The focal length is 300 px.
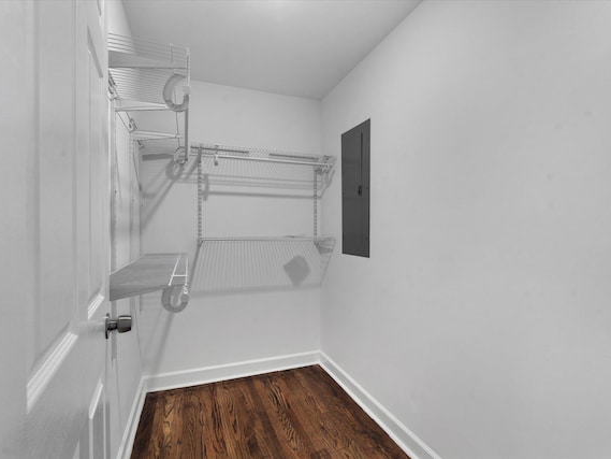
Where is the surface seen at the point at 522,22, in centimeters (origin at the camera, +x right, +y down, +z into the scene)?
(76, -73, 106)

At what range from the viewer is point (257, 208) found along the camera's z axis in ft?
7.96

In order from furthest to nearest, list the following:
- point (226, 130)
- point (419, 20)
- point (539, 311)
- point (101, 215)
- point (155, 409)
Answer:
point (226, 130) > point (155, 409) > point (419, 20) > point (539, 311) > point (101, 215)

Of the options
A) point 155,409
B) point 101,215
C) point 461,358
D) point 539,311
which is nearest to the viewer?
point 101,215

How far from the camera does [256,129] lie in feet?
7.96

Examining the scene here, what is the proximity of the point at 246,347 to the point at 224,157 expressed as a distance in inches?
58.4

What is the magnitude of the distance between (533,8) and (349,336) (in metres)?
1.97

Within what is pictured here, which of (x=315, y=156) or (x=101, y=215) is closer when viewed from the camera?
(x=101, y=215)

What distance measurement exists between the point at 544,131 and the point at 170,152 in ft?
7.01

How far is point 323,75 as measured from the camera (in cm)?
224

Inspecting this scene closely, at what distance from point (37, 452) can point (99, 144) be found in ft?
2.17

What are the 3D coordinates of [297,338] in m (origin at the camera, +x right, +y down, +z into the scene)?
(-0.07, 0.92, 2.54)

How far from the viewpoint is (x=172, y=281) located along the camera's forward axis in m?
1.06

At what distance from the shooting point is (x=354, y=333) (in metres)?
2.11

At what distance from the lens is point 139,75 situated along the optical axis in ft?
4.47

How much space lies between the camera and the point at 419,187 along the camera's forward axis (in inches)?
60.7

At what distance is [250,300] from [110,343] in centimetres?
130

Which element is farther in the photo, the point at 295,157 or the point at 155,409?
the point at 295,157

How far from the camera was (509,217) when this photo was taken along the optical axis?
3.66 ft

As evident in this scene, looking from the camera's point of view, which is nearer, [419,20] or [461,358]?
[461,358]

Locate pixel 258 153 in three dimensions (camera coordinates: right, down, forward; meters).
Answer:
(-0.38, -0.62, 2.41)

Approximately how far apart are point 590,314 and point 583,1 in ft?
3.05

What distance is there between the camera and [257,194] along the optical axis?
2.43 meters
